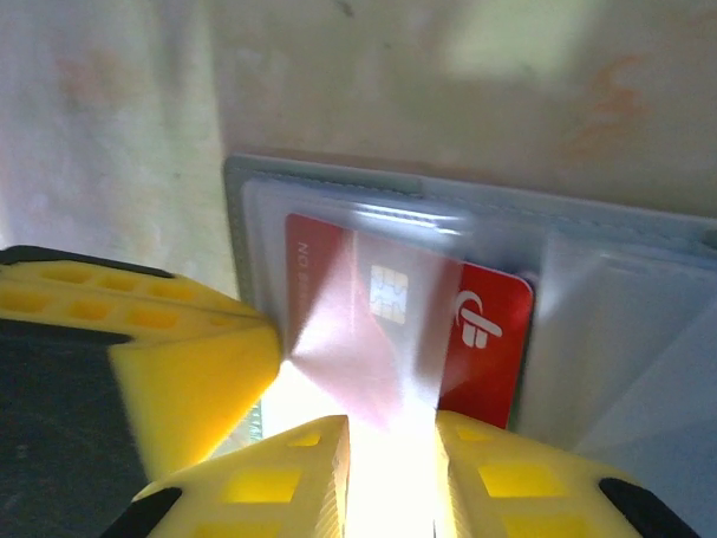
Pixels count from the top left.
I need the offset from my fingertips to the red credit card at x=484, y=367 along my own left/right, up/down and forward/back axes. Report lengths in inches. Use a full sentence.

Expressed in the hand's own frame, the displacement to the red credit card at x=484, y=367 is 0.7 inches right, 0.8 inches up and 0.1 inches back.

